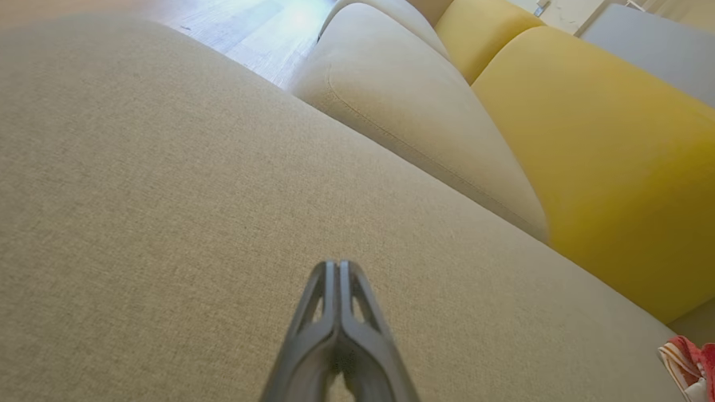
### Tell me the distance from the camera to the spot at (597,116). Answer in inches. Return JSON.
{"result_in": 37.3}

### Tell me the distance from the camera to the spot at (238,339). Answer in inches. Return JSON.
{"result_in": 7.1}

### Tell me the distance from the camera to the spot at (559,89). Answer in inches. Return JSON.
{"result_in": 44.9}

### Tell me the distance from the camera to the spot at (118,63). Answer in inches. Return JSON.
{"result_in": 12.0}

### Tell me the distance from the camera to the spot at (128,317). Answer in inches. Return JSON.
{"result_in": 6.3}

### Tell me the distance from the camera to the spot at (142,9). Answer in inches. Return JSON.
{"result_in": 50.2}

